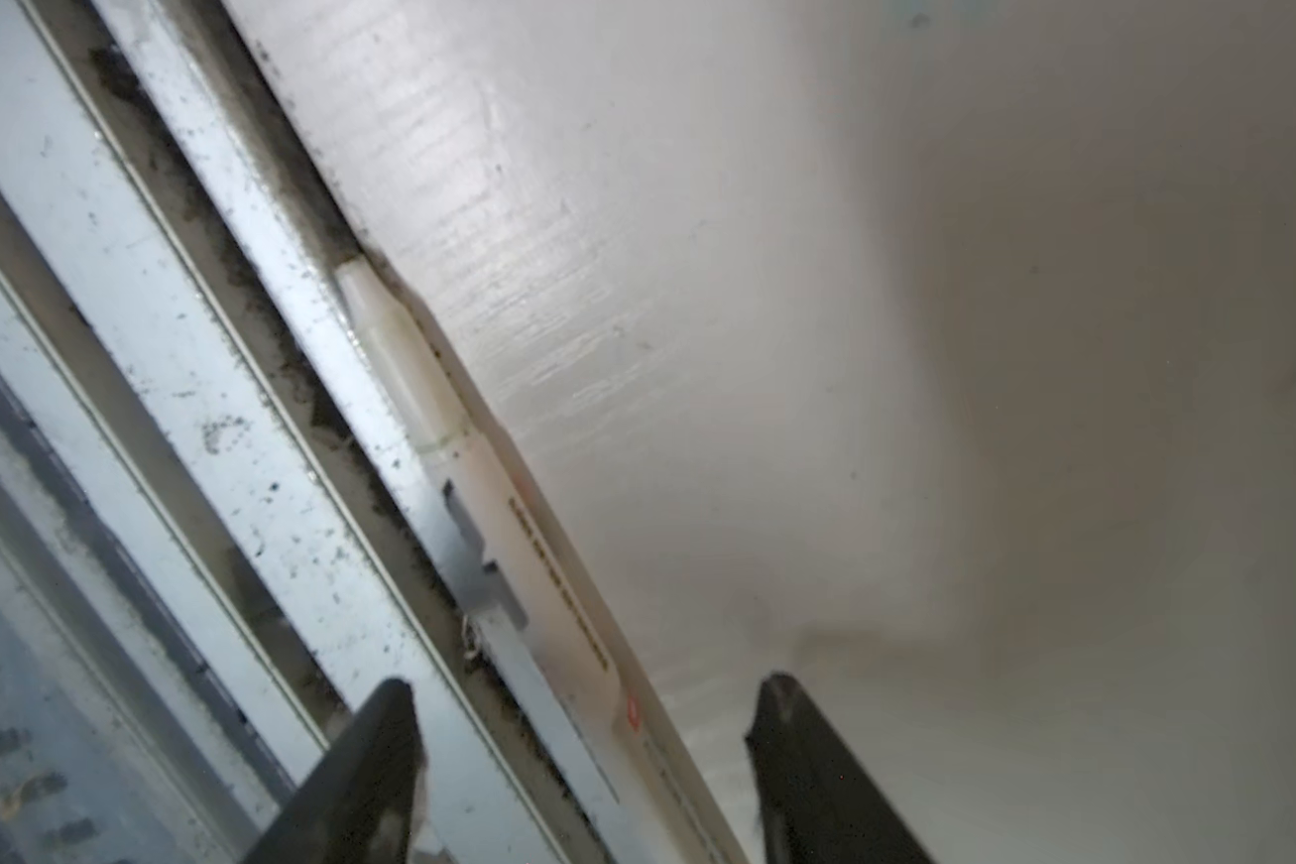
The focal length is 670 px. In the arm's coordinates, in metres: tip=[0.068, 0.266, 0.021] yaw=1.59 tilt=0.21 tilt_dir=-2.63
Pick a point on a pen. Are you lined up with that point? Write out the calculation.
Pen: at (539, 572)
Going straight down, the gripper lands at: (586, 659)
Error right in the image ≈ -0.007 m
Error up in the image ≈ 0.015 m
Image right, in the arm's axes = (cos(yaw), sin(yaw)) = (cos(1.59), sin(1.59)) = (-0.019, 1.000)
Image up, in the arm's axes = (-sin(yaw), cos(yaw)) = (-1.000, -0.019)
Move = error right × image right + error up × image up = -0.007 × (-0.019, 1.000) + 0.015 × (-1.000, -0.019) = (-0.015, -0.007) m
Goal = tip + move = (0.068, 0.266) + (-0.015, -0.007) = (0.053, 0.259) m
Distance to move = √((-0.015)² + (-0.007)²) = 0.017 m
Lined up (within 0.02 m)? 0.017 < 0.02, so yes
